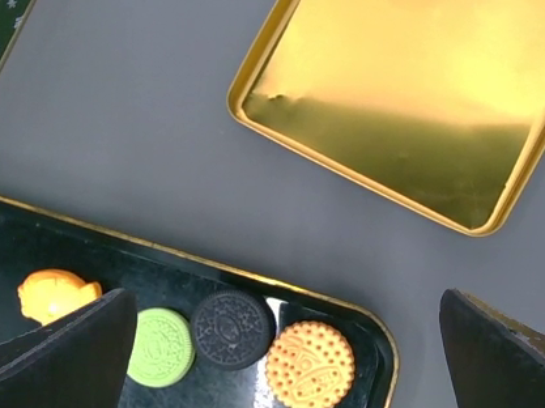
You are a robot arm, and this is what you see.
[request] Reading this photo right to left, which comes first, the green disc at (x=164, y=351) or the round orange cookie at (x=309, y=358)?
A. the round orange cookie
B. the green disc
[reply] A
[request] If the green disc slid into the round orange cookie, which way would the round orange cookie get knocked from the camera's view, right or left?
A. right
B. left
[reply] A
